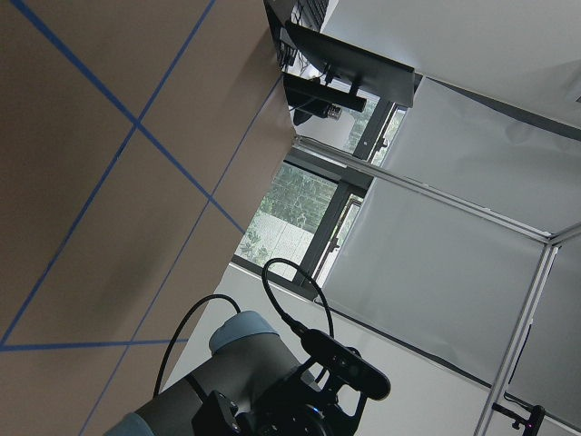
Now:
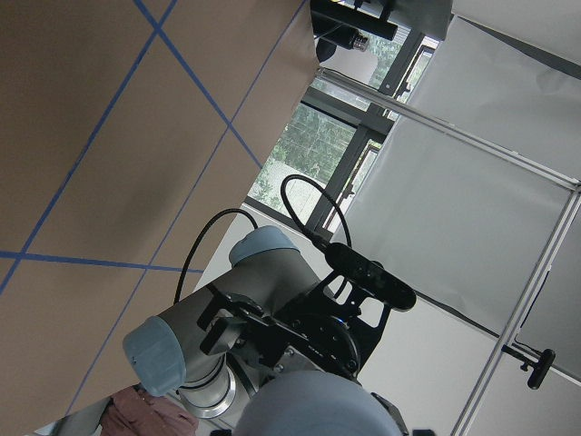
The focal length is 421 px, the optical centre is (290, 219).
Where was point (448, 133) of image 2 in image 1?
[422, 193]
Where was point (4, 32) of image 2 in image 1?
out of view
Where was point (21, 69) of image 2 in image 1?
[4, 176]
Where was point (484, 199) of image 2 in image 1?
[466, 248]
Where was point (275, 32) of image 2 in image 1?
[251, 110]
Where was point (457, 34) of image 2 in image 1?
[427, 92]
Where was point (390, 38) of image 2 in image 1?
[360, 110]
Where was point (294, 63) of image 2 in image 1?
[271, 134]
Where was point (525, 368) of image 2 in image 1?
[516, 426]
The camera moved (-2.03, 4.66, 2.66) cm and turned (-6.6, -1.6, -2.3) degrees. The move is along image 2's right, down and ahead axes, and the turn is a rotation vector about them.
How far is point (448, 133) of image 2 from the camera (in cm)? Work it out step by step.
In image 1: (422, 193)
Lens distortion: small
With the camera's turn undone = (422, 193) rotated by (6.6, 1.6, 2.3) degrees = (439, 149)
Disparity in y = 149 - 133 = 16 px
Pixels from centre = 149 - 219 = -70 px
Depth = (focal length * move down - pixels from centre * move ahead) / disparity = (421 * 4.66 - (-70) * 2.66) / 16 = (1961.86 - (-186.2)) / 16 = 2148.06 / 16 = 134.3 cm
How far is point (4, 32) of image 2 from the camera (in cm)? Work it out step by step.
In image 1: out of view, so can't triangulate
Estimated depth ~ 43.8 cm
